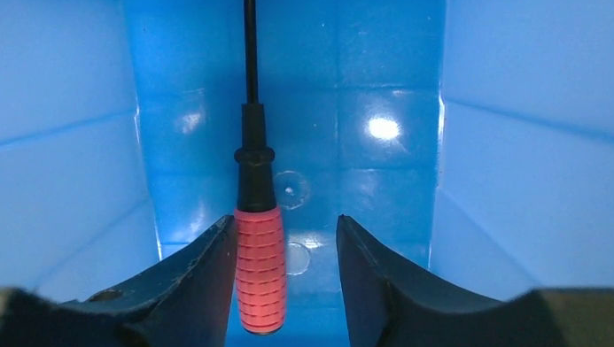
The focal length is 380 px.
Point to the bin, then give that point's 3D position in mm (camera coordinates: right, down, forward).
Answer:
[21, 120], at (-73, -14, 94)

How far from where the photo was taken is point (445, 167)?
15.9 centimetres

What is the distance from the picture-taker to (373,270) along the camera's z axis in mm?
89

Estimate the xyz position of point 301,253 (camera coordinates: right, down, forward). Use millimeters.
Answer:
(-3, 37, 176)

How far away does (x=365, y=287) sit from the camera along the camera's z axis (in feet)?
0.306

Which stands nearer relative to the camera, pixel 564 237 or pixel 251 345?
pixel 564 237

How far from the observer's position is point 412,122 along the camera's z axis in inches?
6.29

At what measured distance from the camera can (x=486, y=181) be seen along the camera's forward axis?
126mm

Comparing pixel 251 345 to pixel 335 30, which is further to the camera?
pixel 251 345

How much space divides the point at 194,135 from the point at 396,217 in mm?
95

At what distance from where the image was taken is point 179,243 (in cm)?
17.4

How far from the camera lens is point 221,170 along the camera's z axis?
16.6cm

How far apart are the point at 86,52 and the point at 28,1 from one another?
0.026m

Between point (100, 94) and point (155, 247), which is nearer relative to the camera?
point (100, 94)

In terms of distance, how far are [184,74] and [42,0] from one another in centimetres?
5.8

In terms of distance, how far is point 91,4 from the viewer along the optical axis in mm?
127

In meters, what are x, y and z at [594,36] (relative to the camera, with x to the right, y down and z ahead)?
(0.059, -0.028, 0.081)

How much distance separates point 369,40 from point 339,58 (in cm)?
1.4
